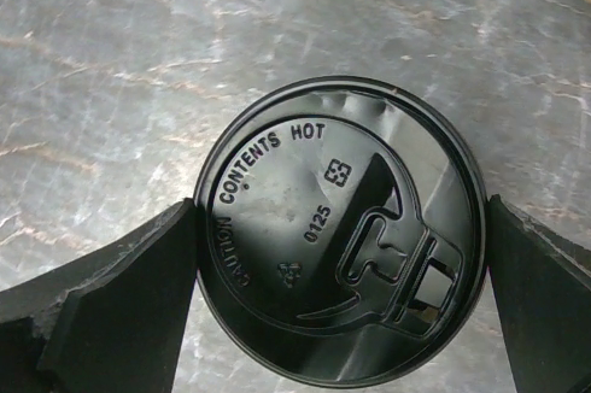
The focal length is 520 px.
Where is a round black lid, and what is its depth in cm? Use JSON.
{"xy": [343, 262], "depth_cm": 14.1}
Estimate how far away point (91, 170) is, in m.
0.254
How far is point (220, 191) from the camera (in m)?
0.148
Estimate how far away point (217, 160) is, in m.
0.149
